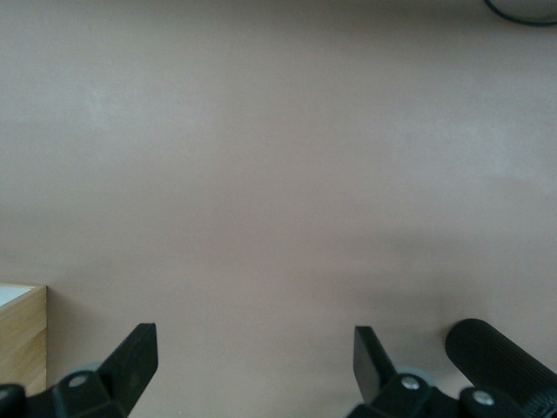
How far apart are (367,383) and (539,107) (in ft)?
2.054

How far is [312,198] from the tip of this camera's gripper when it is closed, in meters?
0.409

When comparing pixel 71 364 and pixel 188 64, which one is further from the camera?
pixel 71 364

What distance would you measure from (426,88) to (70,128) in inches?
22.55

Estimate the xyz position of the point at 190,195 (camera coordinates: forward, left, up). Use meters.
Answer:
(0.551, 0.148, 0.024)

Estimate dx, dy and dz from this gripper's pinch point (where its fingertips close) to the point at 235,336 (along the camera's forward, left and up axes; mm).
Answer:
(427, 69, -162)

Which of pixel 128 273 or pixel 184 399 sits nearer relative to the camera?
pixel 128 273

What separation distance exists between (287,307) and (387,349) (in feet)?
0.658

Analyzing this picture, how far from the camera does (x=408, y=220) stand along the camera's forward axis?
1.877ft

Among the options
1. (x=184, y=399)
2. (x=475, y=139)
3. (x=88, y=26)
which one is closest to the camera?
(x=88, y=26)

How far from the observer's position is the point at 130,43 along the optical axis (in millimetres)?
512

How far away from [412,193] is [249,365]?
41.4 centimetres

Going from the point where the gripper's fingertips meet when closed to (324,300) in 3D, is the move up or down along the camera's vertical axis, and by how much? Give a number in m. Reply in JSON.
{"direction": "down", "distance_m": 0.097}

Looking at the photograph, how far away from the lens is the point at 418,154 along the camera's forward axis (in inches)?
21.88

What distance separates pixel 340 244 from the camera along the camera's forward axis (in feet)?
1.881

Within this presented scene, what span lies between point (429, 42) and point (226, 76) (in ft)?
1.068

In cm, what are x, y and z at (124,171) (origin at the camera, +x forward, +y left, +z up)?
(54.1, 25.3, 6.2)

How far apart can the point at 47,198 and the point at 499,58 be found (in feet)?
2.510

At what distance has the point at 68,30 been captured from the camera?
506mm

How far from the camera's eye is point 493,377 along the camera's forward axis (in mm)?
490

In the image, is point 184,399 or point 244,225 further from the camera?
point 184,399

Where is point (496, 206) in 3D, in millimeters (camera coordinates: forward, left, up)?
(575, -371, 6)

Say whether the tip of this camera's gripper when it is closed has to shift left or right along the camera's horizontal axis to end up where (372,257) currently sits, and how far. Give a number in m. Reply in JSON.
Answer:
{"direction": "right", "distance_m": 0.169}

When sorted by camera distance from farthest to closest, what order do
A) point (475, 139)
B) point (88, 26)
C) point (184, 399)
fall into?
1. point (184, 399)
2. point (475, 139)
3. point (88, 26)

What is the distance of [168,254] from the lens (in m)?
0.564

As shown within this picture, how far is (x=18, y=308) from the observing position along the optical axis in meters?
0.497

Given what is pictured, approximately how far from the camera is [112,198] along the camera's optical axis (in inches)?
21.51
